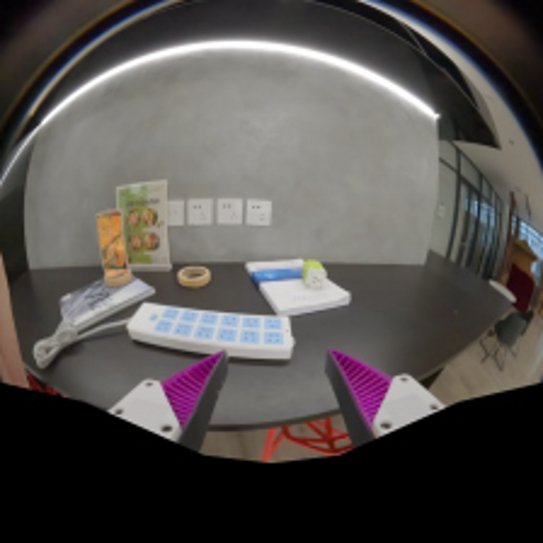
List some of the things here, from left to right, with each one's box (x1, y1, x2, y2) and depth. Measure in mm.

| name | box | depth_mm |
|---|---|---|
| white power strip | [126, 303, 296, 359] | 374 |
| white wall socket | [167, 199, 184, 225] | 676 |
| tape roll | [177, 267, 211, 288] | 653 |
| white wall socket | [187, 199, 213, 225] | 697 |
| white wall socket | [216, 199, 242, 225] | 717 |
| white wall socket | [245, 199, 272, 225] | 737 |
| white paper stack | [259, 279, 351, 315] | 545 |
| green and white cube | [303, 259, 327, 288] | 588 |

